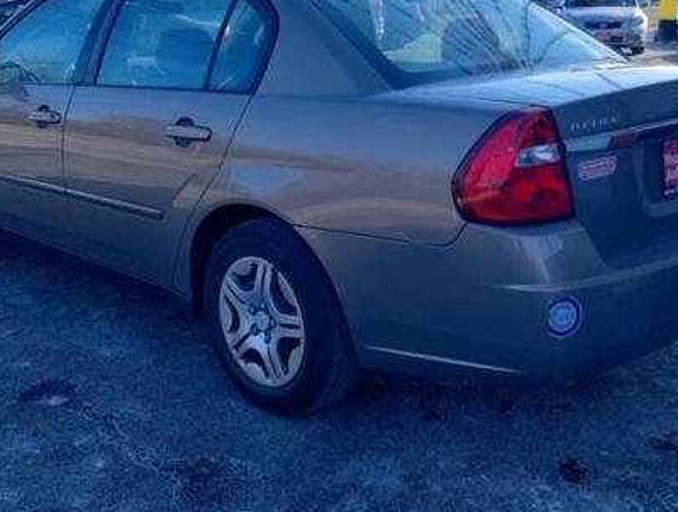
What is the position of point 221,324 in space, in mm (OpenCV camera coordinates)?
(-440, 255, 3231)

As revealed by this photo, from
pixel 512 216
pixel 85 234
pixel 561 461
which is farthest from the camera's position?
pixel 85 234

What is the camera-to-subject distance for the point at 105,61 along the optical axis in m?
3.60

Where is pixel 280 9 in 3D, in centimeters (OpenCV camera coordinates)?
(-21, -87, 299)

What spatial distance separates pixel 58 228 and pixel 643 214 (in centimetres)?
260

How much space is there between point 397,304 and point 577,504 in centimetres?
79

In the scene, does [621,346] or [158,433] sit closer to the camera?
[621,346]

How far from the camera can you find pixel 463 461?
112 inches

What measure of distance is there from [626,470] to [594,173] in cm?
98

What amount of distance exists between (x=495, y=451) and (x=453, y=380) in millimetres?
423

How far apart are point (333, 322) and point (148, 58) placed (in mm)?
1398

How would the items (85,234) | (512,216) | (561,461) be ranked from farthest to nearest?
(85,234)
(561,461)
(512,216)

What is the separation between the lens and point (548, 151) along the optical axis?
2.37 meters

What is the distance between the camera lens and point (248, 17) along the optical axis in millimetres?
3103

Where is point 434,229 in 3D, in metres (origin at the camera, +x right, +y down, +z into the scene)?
(0.27, -0.08, 2.45)

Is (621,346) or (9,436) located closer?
(621,346)

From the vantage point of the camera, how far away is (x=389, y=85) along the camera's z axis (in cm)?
271

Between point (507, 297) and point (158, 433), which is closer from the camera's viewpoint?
point (507, 297)

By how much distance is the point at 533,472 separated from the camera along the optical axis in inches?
109

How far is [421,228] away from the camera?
248cm

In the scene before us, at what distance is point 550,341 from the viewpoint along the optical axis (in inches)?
94.6

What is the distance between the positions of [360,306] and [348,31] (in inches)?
37.1

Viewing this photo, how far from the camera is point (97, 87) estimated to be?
3.59 meters
